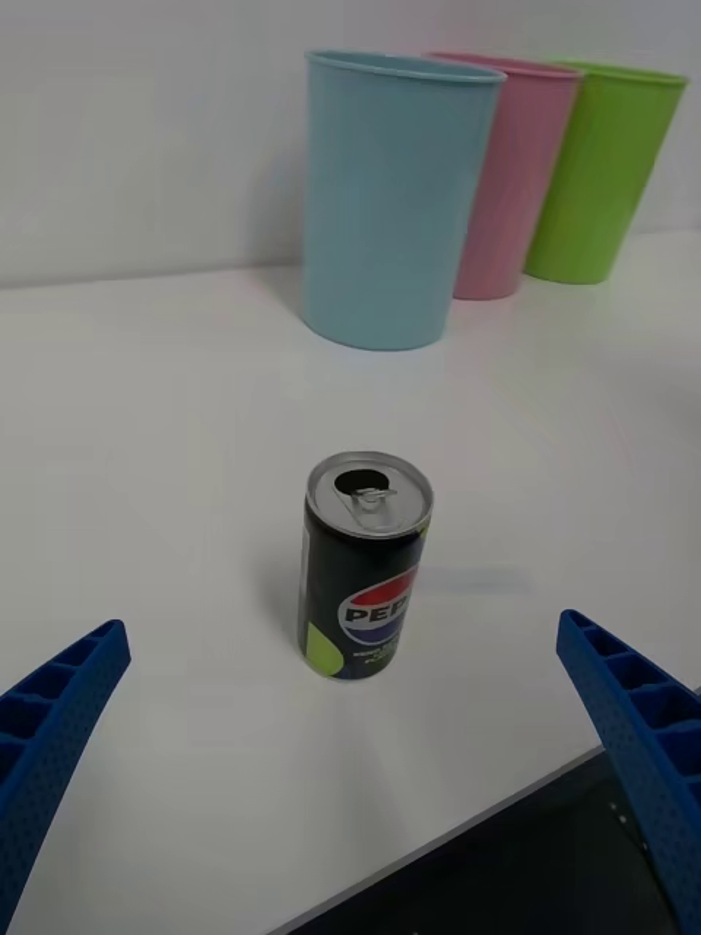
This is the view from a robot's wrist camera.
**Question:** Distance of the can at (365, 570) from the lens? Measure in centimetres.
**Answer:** 22.8 centimetres

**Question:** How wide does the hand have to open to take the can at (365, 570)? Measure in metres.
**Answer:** 0.050 metres

